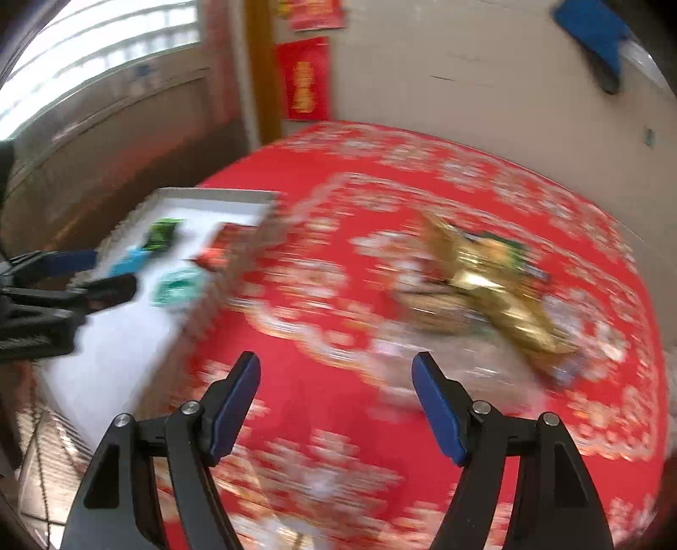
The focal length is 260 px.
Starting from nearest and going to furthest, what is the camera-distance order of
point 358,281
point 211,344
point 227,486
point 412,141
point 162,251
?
1. point 227,486
2. point 211,344
3. point 358,281
4. point 162,251
5. point 412,141

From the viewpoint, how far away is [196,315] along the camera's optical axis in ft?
0.609

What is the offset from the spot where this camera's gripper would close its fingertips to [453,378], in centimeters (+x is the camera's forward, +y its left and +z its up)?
(1.2, -7.1, -2.1)

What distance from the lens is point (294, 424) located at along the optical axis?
0.156 metres

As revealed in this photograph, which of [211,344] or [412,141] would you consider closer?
[211,344]

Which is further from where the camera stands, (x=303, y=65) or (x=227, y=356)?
(x=303, y=65)

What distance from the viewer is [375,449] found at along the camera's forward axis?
0.144m

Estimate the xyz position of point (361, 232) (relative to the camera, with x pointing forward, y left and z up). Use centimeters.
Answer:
(28.0, -2.9, 5.8)

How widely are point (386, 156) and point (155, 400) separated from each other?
0.477m

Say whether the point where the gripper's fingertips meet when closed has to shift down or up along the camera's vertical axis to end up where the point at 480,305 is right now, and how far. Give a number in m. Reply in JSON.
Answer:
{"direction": "up", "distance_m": 0.021}

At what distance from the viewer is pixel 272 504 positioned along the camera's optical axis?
11.9cm

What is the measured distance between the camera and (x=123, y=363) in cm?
17.5

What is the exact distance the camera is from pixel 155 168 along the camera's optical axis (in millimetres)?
452

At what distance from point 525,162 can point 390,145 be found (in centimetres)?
33.4

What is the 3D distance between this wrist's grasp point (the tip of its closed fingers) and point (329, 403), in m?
0.058

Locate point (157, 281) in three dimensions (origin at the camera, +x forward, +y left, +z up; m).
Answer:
(0.240, 0.197, 0.004)

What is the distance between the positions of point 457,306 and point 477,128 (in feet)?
1.731

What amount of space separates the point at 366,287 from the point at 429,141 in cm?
45.5

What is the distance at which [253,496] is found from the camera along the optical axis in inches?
4.77

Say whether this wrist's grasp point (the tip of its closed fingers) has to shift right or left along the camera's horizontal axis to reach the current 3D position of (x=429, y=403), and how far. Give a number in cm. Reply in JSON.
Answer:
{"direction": "right", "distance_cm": 3.6}

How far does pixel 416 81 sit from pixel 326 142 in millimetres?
274

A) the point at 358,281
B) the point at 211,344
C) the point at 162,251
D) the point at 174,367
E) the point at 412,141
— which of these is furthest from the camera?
the point at 412,141

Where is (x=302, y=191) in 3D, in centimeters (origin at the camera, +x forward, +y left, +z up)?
(34.3, 4.6, 13.0)

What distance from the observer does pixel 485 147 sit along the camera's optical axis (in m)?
0.474

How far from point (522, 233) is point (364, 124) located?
47.8 cm

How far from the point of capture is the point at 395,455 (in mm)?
140

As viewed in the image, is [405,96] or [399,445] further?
[405,96]
